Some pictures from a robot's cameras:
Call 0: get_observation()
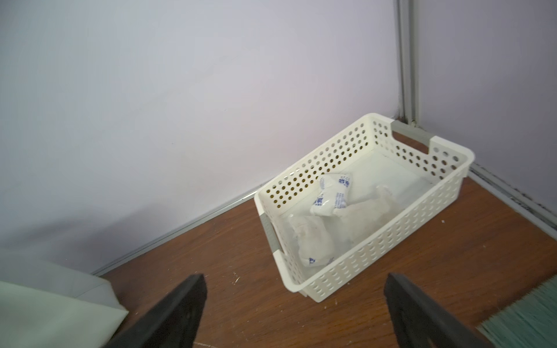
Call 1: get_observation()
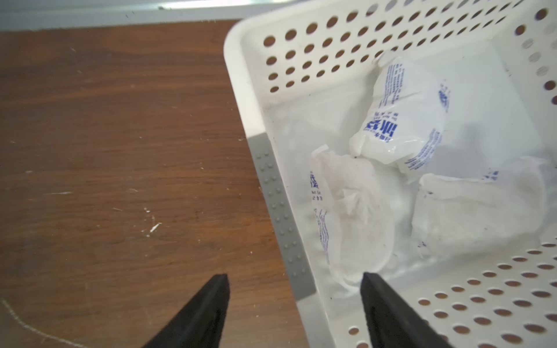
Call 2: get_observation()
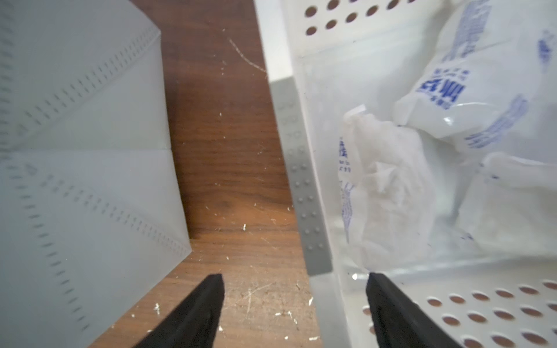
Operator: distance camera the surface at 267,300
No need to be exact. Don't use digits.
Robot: Seventeen centimetres
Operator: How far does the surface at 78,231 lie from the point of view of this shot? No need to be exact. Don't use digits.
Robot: Ten centimetres
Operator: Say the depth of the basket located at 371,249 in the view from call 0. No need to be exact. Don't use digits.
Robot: Twenty-six centimetres
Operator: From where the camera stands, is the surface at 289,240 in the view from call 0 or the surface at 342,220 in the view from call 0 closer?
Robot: The surface at 342,220 in the view from call 0
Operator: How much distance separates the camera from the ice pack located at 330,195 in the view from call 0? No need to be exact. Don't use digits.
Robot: Thirty-seven centimetres
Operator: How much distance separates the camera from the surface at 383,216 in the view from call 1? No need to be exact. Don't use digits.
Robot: Fourteen centimetres
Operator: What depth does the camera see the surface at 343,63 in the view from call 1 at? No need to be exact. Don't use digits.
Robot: Nineteen centimetres
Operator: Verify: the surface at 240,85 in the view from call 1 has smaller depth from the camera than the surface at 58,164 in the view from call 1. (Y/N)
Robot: Y
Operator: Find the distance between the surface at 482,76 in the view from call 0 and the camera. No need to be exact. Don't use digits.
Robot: Twenty-nine centimetres
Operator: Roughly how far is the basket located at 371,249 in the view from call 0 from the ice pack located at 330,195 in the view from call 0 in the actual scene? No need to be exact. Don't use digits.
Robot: Twelve centimetres
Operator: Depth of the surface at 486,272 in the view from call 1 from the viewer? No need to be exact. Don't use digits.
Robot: Sixteen centimetres
